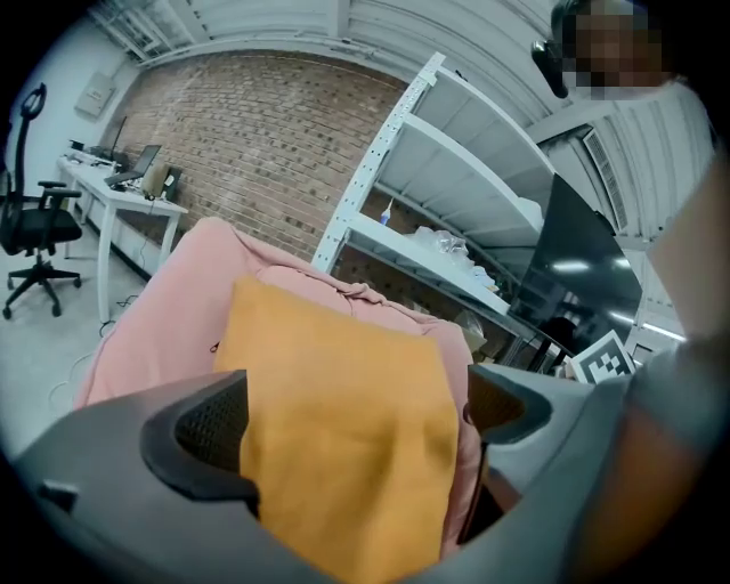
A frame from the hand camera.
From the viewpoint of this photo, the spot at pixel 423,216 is 115.6 centimeters away.
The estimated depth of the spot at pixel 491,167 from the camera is 83.9 centimeters.
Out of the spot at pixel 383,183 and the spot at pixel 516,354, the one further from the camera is the spot at pixel 516,354.
